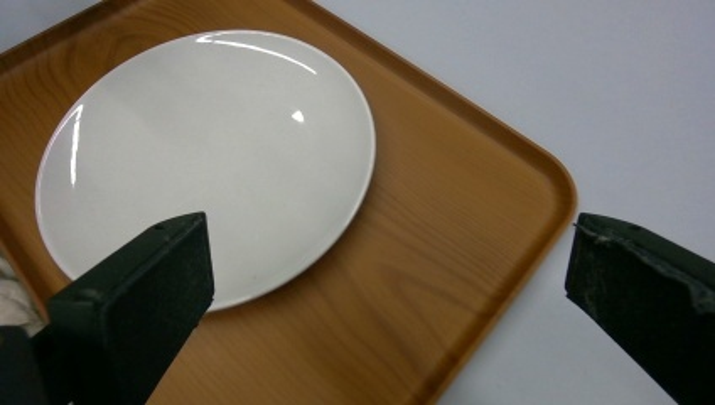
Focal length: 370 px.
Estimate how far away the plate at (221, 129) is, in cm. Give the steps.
Physical size ~ 20.2 cm
Opposite edges: (55, 128), (361, 198)
Apparent size = sqrt((361 - 55)**2 + (198 - 128)**2) = 314 px
Distance = focal length * physical size / apparent size = 370 * 20.2 / 314 = 23.8 cm
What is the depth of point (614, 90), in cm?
26.5
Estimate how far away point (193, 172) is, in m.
0.236
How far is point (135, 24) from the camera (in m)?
0.303
